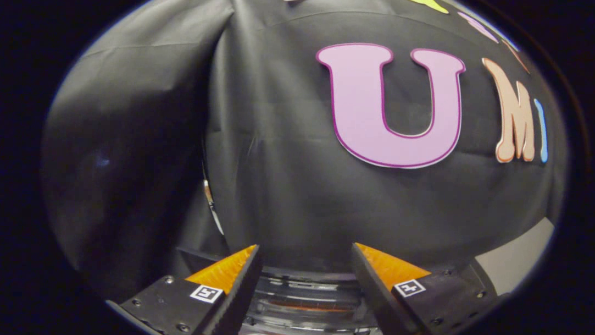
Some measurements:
the surface at 457,156 z-depth (inches) ... 10
depth to the surface at 388,199 (inches) ... 13
black cloth wall pixel ... 281,163
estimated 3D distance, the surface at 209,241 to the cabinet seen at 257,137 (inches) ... not in the image
